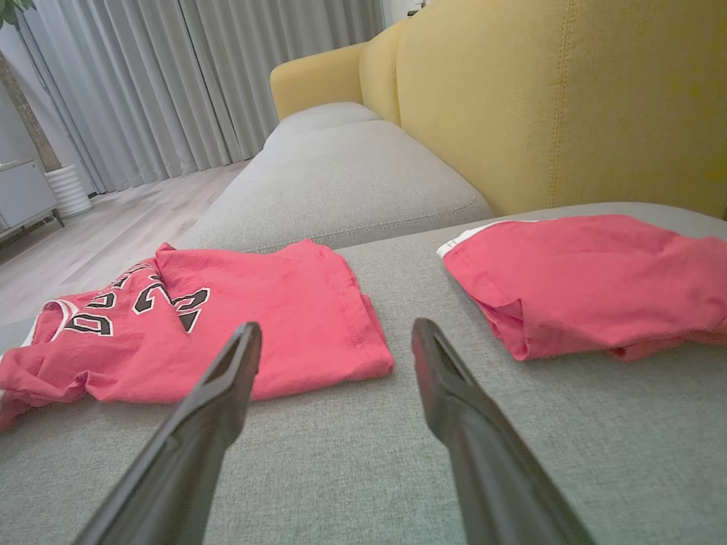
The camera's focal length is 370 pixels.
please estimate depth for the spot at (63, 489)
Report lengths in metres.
0.179 metres
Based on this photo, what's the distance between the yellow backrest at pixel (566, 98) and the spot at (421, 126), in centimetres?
69.0 centimetres
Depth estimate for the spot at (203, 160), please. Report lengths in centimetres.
339.2 centimetres
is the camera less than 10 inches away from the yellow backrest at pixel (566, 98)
No
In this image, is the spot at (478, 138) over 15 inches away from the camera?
Yes
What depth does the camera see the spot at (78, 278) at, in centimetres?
154.3 centimetres
